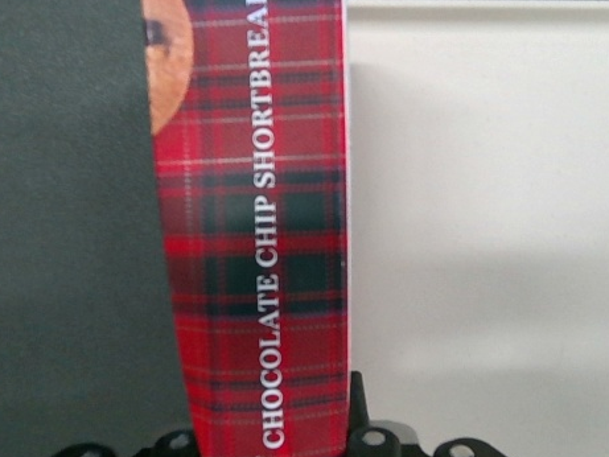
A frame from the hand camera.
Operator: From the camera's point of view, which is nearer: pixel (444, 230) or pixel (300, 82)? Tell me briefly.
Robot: Pixel (300, 82), I think.
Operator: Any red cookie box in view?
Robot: yes
